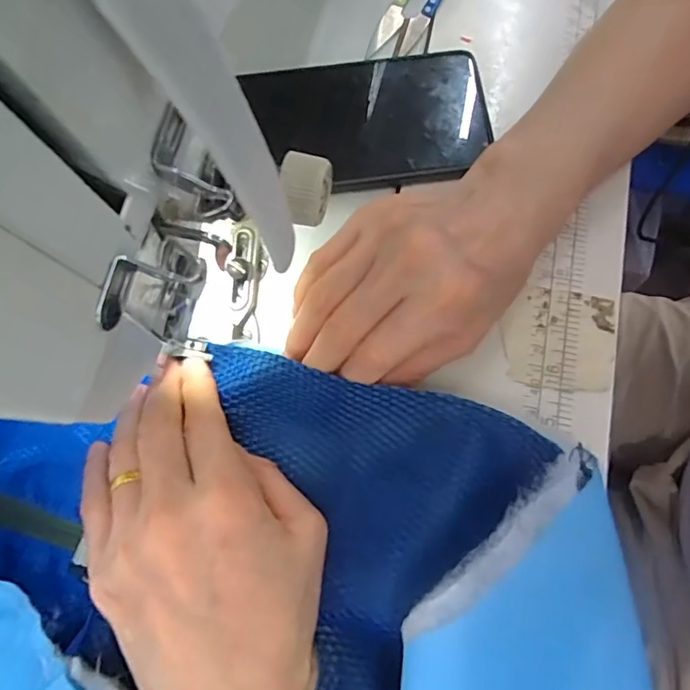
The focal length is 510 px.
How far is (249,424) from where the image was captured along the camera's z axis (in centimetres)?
24.9

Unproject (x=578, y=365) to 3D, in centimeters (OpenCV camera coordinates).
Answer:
(11.6, 0.9, 25.4)

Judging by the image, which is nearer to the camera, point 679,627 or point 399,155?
point 399,155

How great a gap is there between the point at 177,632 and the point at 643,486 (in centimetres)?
37.6

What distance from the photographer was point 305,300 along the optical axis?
0.752 feet

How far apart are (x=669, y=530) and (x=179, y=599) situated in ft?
1.274

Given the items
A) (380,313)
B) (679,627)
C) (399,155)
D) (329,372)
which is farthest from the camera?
(679,627)

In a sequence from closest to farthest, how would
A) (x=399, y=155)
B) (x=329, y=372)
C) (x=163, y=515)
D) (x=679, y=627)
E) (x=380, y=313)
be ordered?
(x=163, y=515), (x=380, y=313), (x=329, y=372), (x=399, y=155), (x=679, y=627)

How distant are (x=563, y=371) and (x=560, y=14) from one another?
21.9cm

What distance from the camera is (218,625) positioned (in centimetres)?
18.4

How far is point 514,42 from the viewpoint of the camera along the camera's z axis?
0.294 meters

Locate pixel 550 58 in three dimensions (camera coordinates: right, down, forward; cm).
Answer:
(12.1, -17.1, 29.1)

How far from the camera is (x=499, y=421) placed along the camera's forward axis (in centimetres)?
22.3

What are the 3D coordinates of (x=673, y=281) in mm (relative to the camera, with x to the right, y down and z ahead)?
(545, -109, 838)

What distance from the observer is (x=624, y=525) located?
41.7 cm

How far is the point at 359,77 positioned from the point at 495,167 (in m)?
0.101

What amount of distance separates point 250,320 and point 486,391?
0.125 meters

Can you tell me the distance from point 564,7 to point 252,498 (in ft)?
1.076

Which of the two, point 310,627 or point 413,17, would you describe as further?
point 413,17

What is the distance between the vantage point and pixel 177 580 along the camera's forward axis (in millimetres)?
183

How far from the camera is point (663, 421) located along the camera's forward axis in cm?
42.1

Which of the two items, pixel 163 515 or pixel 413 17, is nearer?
pixel 163 515

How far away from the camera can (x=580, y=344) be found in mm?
256
